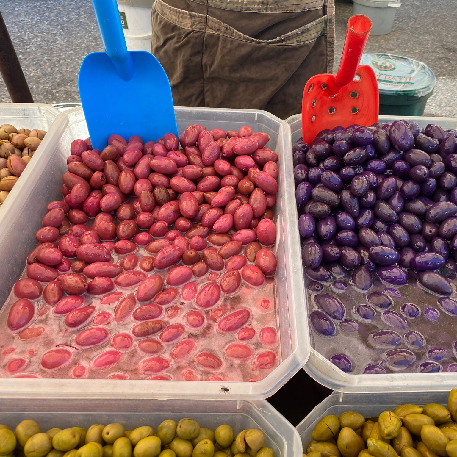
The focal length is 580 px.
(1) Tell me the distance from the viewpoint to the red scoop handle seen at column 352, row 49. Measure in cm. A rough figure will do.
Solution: Roughly 71 cm
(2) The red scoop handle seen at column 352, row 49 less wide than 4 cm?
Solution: Yes
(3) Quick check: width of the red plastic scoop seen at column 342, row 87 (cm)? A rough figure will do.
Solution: Roughly 10 cm
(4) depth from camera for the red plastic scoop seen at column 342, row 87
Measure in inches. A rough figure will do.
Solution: Roughly 32 in
